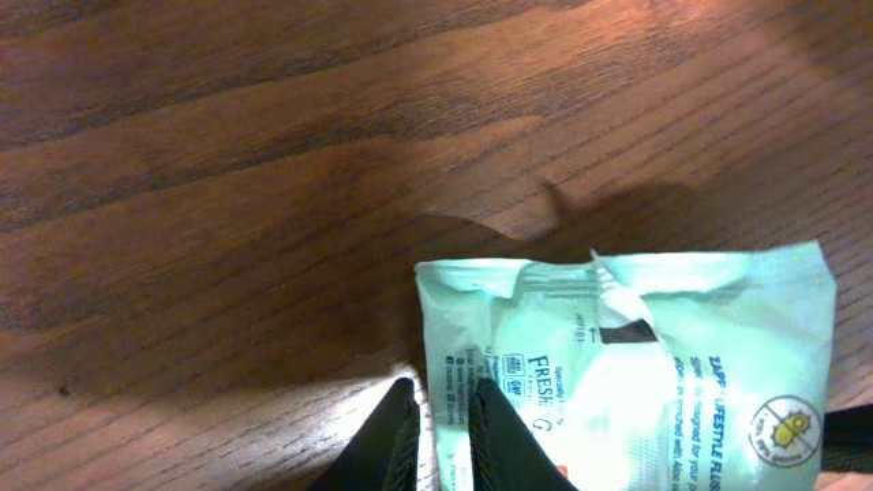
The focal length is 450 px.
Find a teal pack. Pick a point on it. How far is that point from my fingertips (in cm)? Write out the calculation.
Where the fingertips would meet: pixel (435, 402), depth ~ 9.5 cm
Teal pack: pixel (684, 409), depth ~ 8.8 cm
Forward = object depth - fingertip depth = 8.8 - 9.5 = -0.7 cm
Right of the fingertips ~ 5.0 cm
Down from the fingertips ~ -0.1 cm
Total distance = sqrt(forward**2 + right**2 + down**2) = sqrt((-0.7)**2 + 5.0**2 + (-0.1)**2) = 5.0 cm
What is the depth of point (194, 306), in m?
0.09
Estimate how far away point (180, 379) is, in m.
0.10
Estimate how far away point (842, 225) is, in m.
0.12
